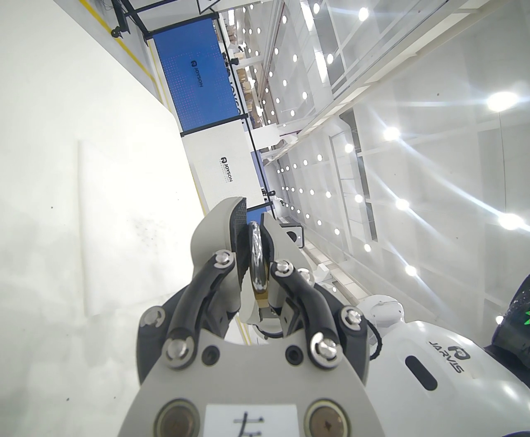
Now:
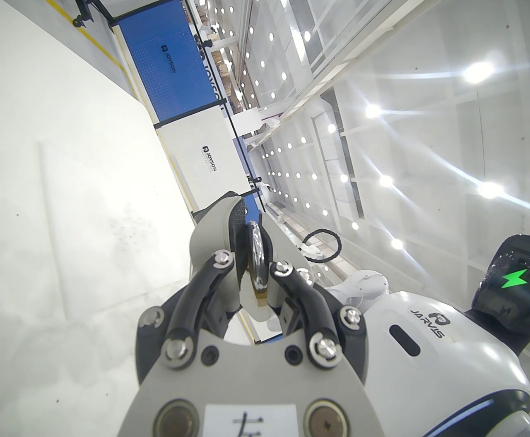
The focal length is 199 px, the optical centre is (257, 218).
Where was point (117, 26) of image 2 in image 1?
[152, 40]
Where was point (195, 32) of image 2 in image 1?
[224, 49]
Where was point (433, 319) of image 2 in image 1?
[452, 353]
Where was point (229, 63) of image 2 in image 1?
[252, 81]
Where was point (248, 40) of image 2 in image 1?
[272, 60]
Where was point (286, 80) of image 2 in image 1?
[306, 100]
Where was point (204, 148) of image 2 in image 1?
[223, 159]
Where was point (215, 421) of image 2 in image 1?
on the gripper
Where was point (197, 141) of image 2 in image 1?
[217, 152]
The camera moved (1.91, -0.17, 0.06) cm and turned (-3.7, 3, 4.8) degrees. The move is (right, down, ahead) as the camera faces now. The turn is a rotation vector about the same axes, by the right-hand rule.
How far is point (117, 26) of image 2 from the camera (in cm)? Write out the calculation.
In image 1: (152, 40)
Lens distortion: too large to triangulate
Estimated depth ≈ 223.7 cm
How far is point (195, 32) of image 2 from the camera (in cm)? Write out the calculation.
In image 1: (224, 49)
Lens distortion: too large to triangulate
Estimated depth ≈ 236.4 cm
